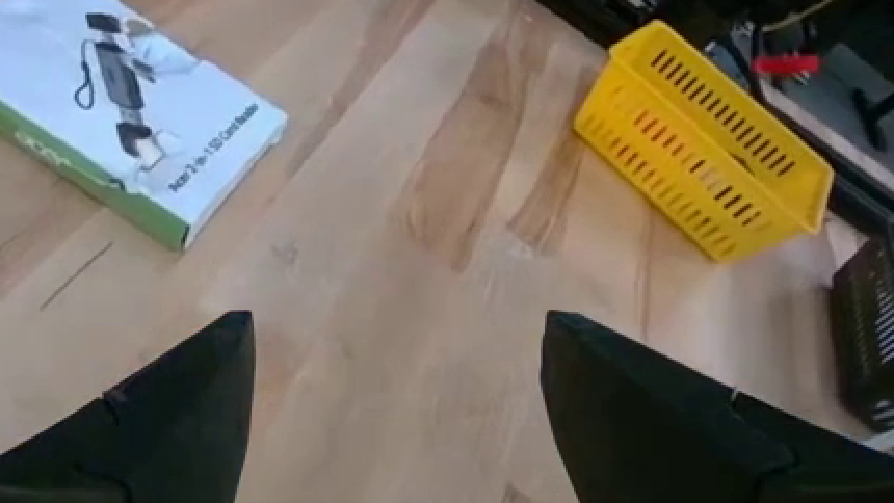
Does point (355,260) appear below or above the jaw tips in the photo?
above
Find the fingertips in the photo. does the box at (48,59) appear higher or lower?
higher
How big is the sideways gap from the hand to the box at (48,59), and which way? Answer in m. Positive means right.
-0.120
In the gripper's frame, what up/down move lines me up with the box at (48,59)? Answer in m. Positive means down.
-0.028
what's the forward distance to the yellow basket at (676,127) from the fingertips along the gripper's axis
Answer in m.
0.286
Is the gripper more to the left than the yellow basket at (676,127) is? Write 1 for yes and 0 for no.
1
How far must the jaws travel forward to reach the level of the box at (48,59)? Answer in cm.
15.6
